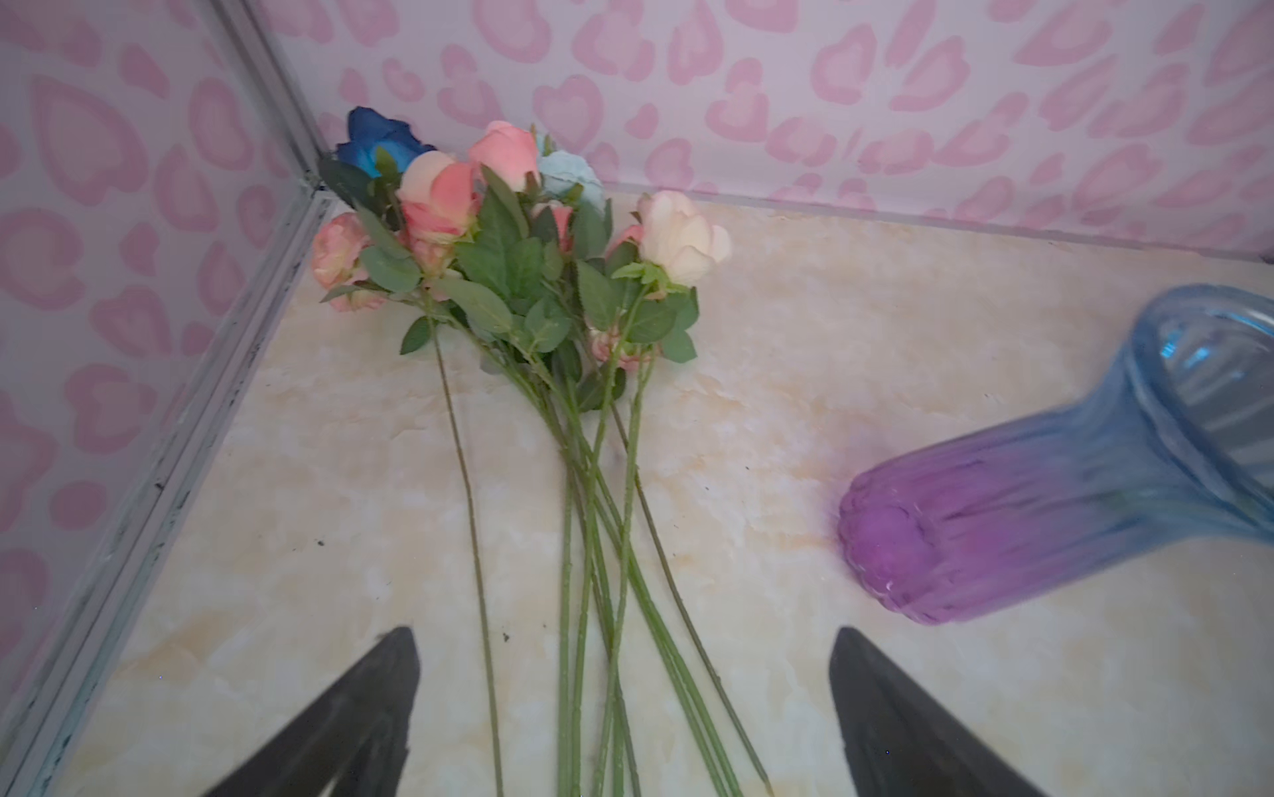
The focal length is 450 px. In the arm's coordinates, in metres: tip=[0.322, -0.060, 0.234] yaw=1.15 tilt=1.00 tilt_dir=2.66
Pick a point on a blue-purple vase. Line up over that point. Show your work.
Blue-purple vase: at (1034, 510)
Spot straight below the gripper: (582, 671)
Error right in the image: about 0.211 m
Error up in the image: about 0.059 m
Image right, in the arm's axes = (cos(yaw), sin(yaw)) = (cos(1.15), sin(1.15)) = (0.408, 0.913)
Image up, in the arm's axes = (-sin(yaw), cos(yaw)) = (-0.913, 0.408)
Move = error right * image right + error up * image up = 0.211 * (0.408, 0.913) + 0.059 * (-0.913, 0.408) = (0.032, 0.217) m
New position = tip + move = (0.322, -0.060) + (0.032, 0.217) = (0.354, 0.157) m
Distance to move = sqrt(0.032^2 + 0.217^2) = 0.219 m
Lined up before moving (within 0.02 m)? 0.219 >= 0.02, so no
